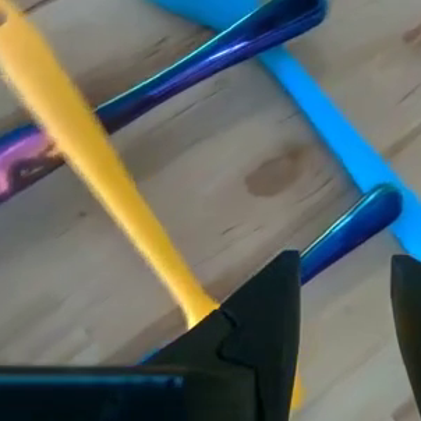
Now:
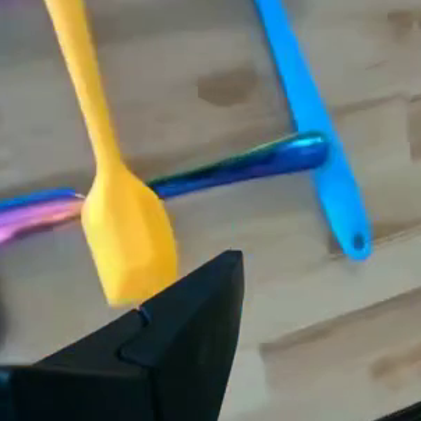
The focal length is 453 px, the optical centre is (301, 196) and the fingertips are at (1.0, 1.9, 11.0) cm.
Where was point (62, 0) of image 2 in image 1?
[89, 154]
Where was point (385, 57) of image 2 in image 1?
[415, 82]
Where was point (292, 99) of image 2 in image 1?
[343, 159]
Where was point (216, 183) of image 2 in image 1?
[306, 274]
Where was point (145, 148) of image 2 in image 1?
[219, 266]
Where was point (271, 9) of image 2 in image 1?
[294, 78]
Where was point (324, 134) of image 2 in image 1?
[390, 183]
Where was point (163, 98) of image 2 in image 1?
[218, 208]
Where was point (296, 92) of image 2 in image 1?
[345, 151]
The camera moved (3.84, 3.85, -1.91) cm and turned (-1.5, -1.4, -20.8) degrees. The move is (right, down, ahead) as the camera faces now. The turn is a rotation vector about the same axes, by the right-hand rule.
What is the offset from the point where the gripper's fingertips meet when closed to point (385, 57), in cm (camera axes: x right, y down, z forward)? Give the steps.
Same point in image 1: (415, 82)
Lens distortion: small
Corrected for the turn = (415, 82) rotated by (1.5, 1.4, 20.8) degrees = (463, 119)
Parallax in x = 463 - 385 = 78 px
Pixels from centre = 463 - 301 = 162 px
Depth = (focal length * move right - pixels from centre * move ahead) / parallax = (453 * 3.84 - 162 * (-1.91)) / 78 = (1739.52 - (-309.42)) / 78 = 2048.94 / 78 = 26.3 cm
Right of the camera = (x - centre x) * depth / focal length = (385 - 301) * 26.3 / 453 = 4.9 cm
Down from the camera = (y - centre y) * depth / focal length = (57 - 196) * 26.3 / 453 = -8.1 cm
From the fingertips = (right, down, depth) - fingertips = (4.9, -8.1, 26.3) - (1.0, 1.9, 11.0) = (3.9, -10.0, 15.3) cm
Between the fingers? no
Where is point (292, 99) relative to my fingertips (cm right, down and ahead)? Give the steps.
Same point in image 1: (343, 159)
Lens distortion: small
Corrected for the turn = (343, 159) rotated by (1.5, 1.4, 20.8) degrees = (367, 167)
Parallax in x = 367 - 292 = 75 px
Pixels from centre = 367 - 301 = 66 px
Depth = (focal length * move right - pixels from centre * move ahead) / parallax = (453 * 3.84 - 66 * (-1.91)) / 75 = (1739.52 - (-126.06)) / 75 = 1865.58 / 75 = 24.9 cm
Right of the camera = (x - centre x) * depth / focal length = (292 - 301) * 24.9 / 453 = -0.5 cm
Down from the camera = (y - centre y) * depth / focal length = (99 - 196) * 24.9 / 453 = -5.3 cm
From the fingertips = (right, down, depth) - fingertips = (-0.5, -5.3, 24.9) - (1.0, 1.9, 11.0) = (-1.5, -7.2, 13.9) cm
Between the fingers? no
